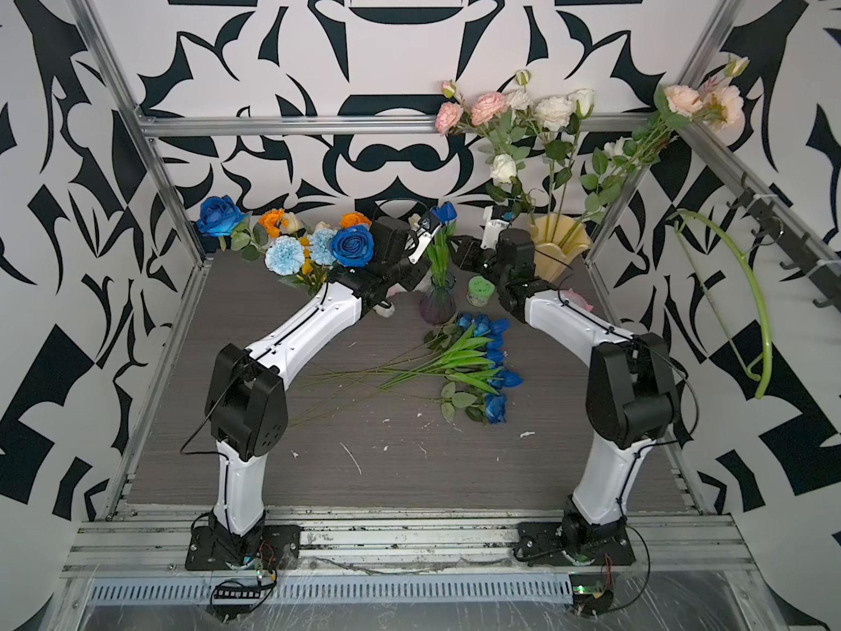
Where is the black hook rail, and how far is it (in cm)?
(838, 289), 56.1 cm
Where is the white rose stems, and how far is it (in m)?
(545, 126), 0.895 m
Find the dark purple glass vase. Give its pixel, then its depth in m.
(438, 305), 1.033 m
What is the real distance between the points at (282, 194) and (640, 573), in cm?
111.3
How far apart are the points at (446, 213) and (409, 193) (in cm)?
23.5
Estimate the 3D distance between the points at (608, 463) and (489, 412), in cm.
31.5
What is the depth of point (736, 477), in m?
0.782
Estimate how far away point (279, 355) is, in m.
0.516
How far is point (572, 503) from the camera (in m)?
0.679
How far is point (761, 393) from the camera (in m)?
0.689
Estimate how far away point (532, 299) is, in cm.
68.7
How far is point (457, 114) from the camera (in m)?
0.866
